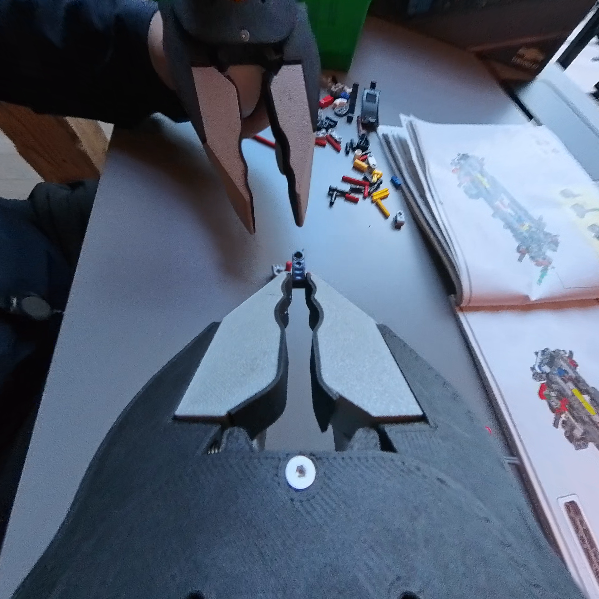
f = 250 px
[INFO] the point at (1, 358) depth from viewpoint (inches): 8.4
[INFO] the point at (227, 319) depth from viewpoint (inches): 3.8
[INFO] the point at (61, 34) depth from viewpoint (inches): 8.6
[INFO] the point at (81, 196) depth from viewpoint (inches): 15.3
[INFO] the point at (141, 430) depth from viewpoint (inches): 2.4
